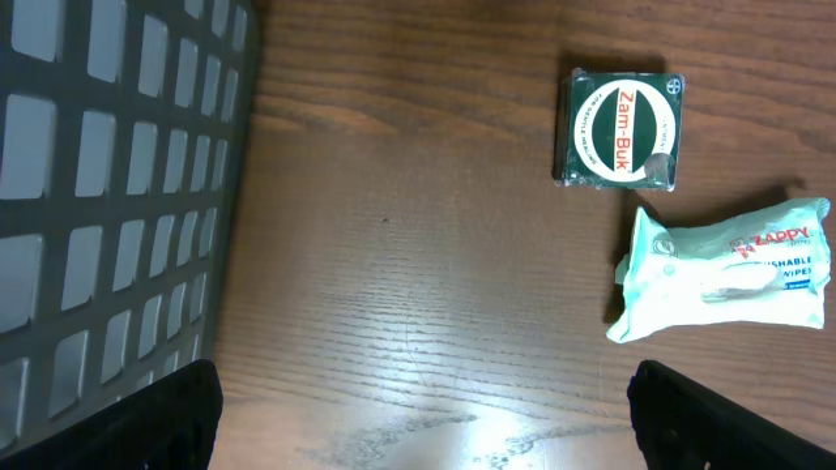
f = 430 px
Need to align with the green Zam-Buk tin at <619, 131>: what's my horizontal and vertical correction (cm)? Answer in JSON. Positive means right and up.
Answer: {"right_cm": 11.0, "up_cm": 2.2}
How far ahead, along the approach direction, is the green Zam-Buk tin at <619, 131> from the gripper fingers (cm)? Answer in JSON.
Answer: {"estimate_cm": 16.5}
Left/right offset of the packet at <738, 269> with respect to the end effector (cm)? Answer in JSON. Use signs: + is right.
Answer: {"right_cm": 17.1}
Question for the scene: gripper goes 20 cm ahead in its facing direction — is the packet at <738, 269> still beyond it? Answer in JSON.
Answer: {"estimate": false}
